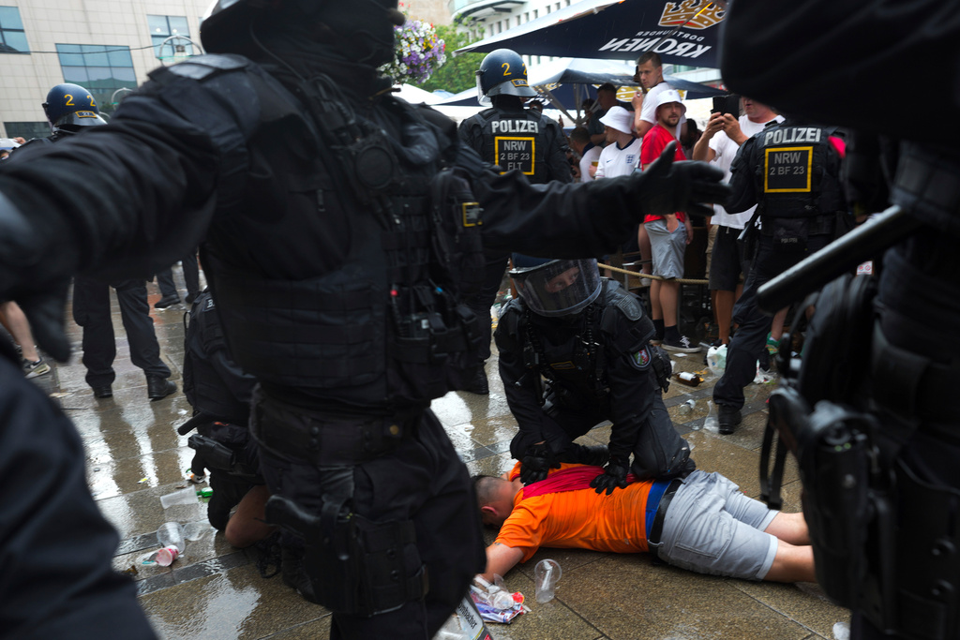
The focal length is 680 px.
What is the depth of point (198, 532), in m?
3.44
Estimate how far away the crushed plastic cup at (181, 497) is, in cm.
382.4
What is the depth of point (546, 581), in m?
2.85
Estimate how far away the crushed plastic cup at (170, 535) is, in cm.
335.0
